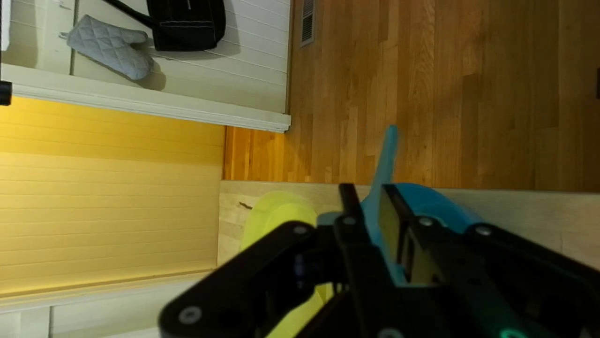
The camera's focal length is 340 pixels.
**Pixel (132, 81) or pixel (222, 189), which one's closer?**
pixel (222, 189)

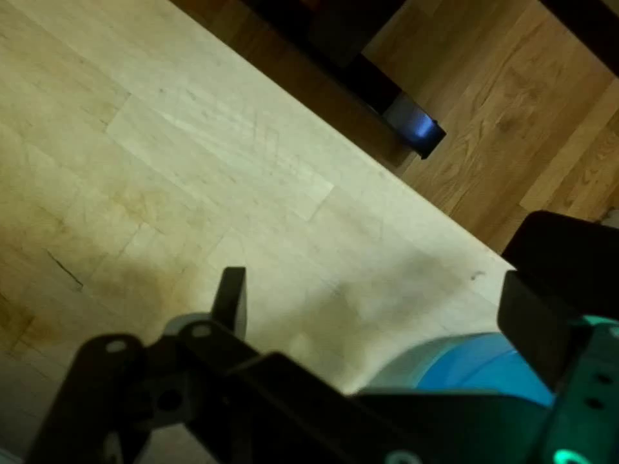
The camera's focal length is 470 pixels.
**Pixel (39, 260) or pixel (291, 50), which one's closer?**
pixel (39, 260)

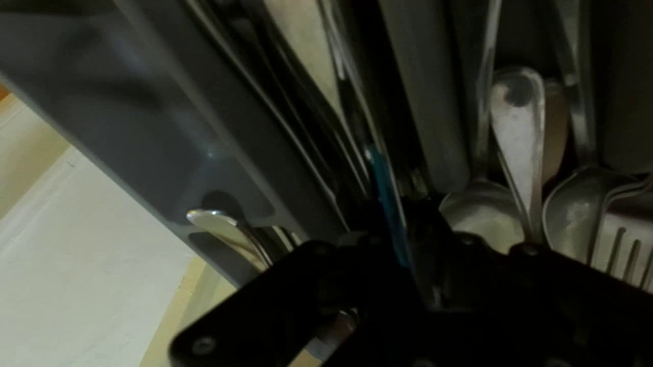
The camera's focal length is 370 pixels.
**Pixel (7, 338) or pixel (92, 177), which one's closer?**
pixel (7, 338)

